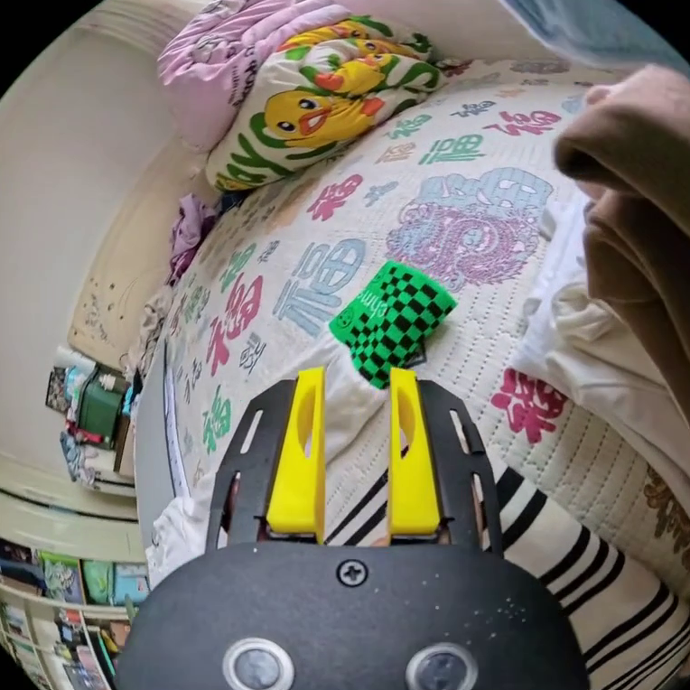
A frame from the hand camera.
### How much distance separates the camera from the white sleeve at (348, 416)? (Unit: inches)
~8.8 in

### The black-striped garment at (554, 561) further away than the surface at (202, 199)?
no

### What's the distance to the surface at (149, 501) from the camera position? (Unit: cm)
~57.4 cm

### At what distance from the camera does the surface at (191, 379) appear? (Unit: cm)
~58.8 cm

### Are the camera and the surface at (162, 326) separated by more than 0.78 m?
yes

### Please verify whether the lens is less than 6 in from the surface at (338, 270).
no

